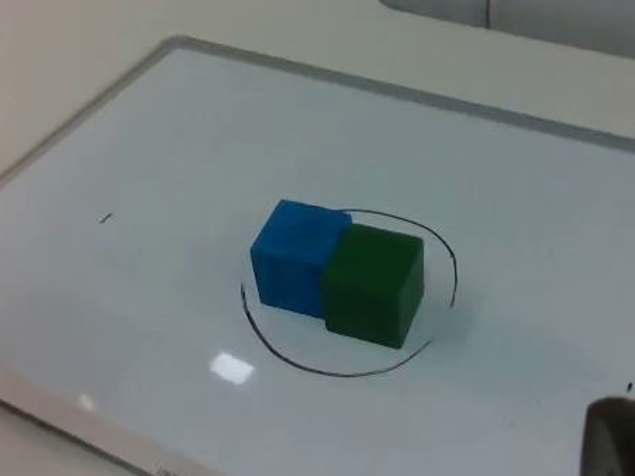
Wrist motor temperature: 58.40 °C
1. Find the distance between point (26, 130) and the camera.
72.7 cm
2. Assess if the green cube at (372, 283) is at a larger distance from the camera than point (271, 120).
No
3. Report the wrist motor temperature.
58.40 °C
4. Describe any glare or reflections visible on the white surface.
A bright patch of reflected light shows on the glossy white surface near its lower left.
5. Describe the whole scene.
A blue cube and a green cube sit side by side on a white board with a grey edge. A broken, hand-drawn dark circle surrounds them on the board. A dark object pokes into view at the lower right corner.
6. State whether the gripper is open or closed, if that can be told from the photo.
Can't tell from this view
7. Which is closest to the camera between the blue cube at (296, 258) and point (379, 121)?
The blue cube at (296, 258)
